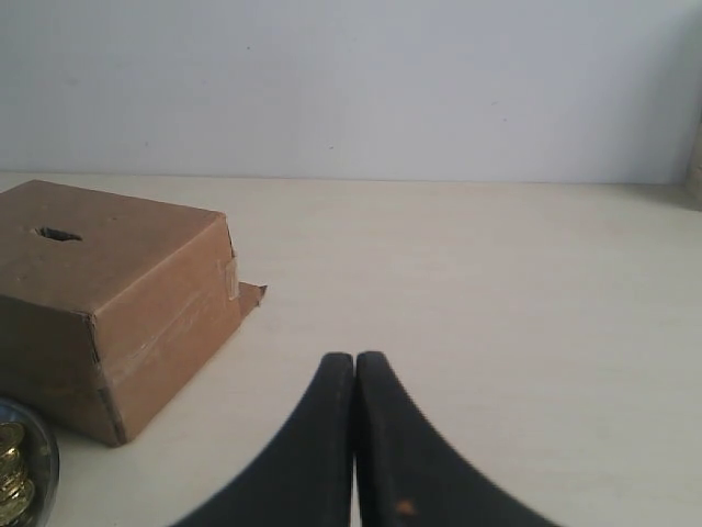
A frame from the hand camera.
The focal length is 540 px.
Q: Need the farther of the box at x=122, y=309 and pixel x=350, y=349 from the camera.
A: pixel x=350, y=349
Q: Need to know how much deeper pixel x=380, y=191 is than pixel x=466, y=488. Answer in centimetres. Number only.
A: 60
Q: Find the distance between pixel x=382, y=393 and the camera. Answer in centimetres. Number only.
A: 9
